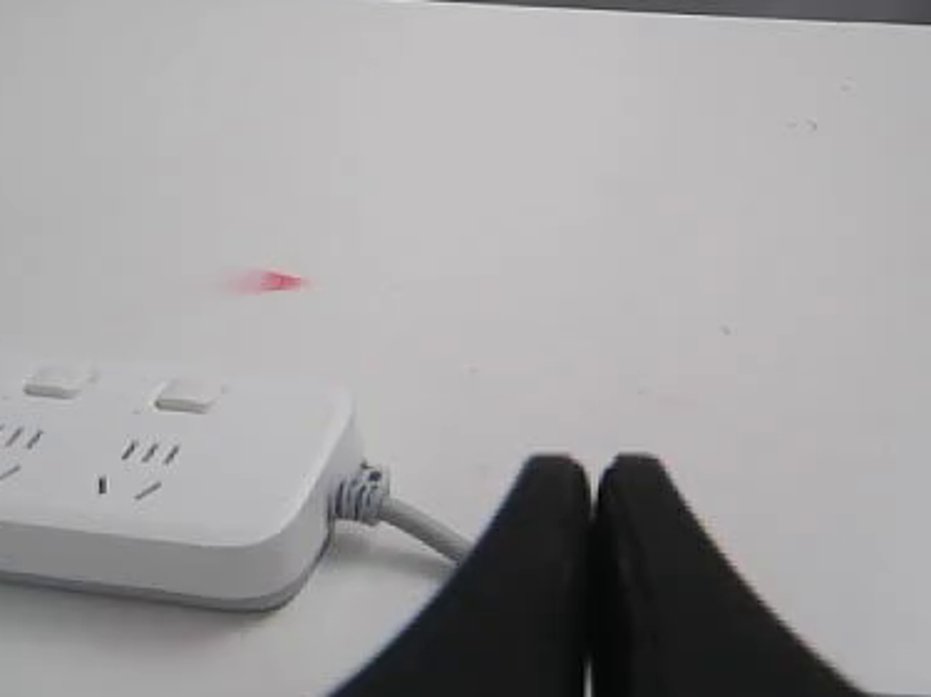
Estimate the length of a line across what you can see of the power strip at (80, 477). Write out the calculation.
True size ~ 6.7 cm
Edges: (69, 585), (93, 366)
Apparent size = sqrt((93 - 69)**2 + (585 - 366)**2) = 220 px
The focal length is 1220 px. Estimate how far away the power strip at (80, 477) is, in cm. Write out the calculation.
Distance = focal length * true size / apparent size = 1220 * 6.7 / 220 = 37.2 cm
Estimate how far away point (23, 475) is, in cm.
34.3
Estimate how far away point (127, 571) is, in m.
0.339
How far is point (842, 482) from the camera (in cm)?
37.9
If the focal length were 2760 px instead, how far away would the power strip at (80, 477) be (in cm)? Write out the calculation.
Distance = focal length * true size / apparent size = 2760 * 6.7 / 220 = 84.1 cm
